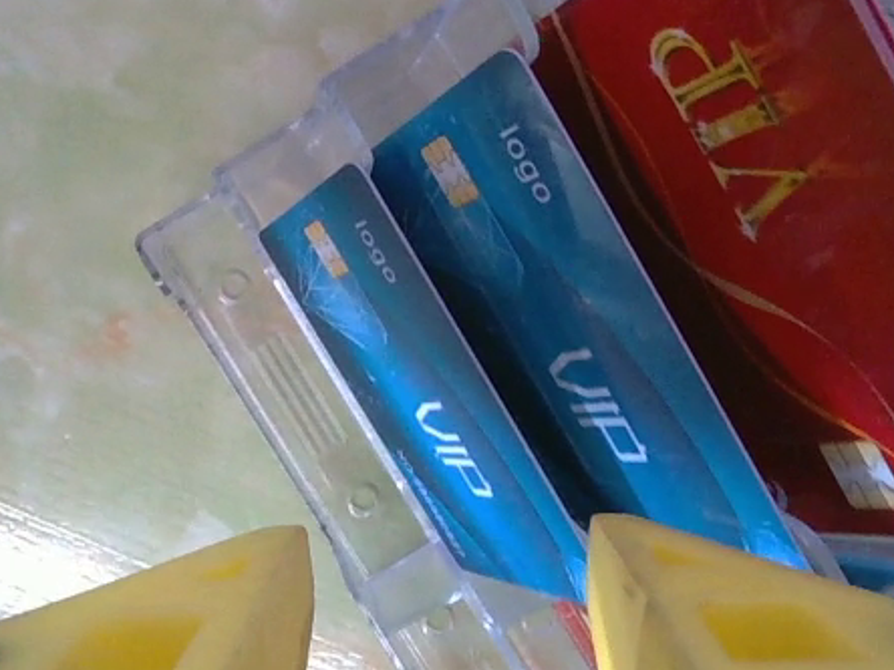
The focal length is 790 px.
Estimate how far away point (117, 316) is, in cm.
19.1
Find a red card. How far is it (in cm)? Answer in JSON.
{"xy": [731, 85], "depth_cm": 9.6}
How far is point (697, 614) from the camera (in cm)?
6.8
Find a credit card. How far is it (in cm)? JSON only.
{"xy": [337, 248], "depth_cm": 13.9}
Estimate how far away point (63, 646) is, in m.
0.066
